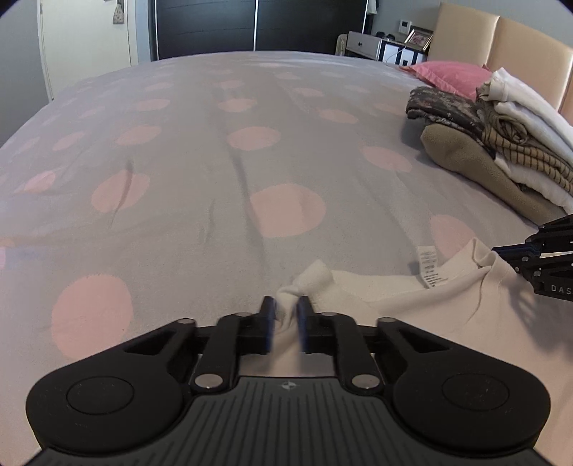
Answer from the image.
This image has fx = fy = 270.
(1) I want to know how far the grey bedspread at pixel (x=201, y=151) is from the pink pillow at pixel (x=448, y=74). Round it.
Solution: I'd say 107 centimetres.
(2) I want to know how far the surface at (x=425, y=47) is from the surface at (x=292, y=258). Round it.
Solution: I'd say 189 centimetres.
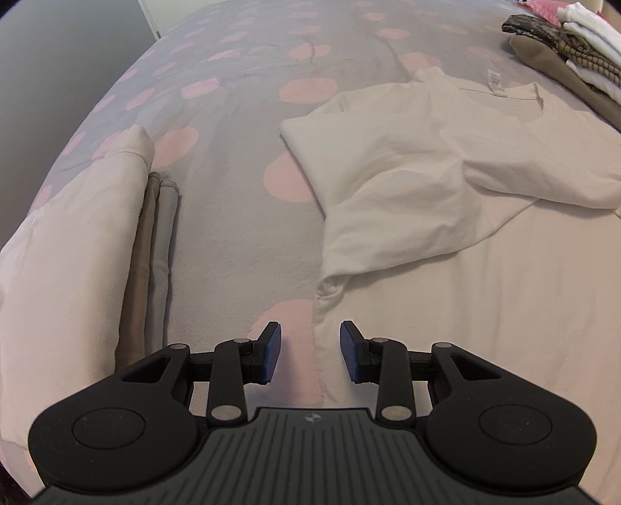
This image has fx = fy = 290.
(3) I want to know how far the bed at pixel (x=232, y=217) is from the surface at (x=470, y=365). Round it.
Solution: I'd say 21 centimetres.
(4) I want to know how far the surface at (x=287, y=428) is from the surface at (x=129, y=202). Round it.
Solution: I'd say 21 centimetres.
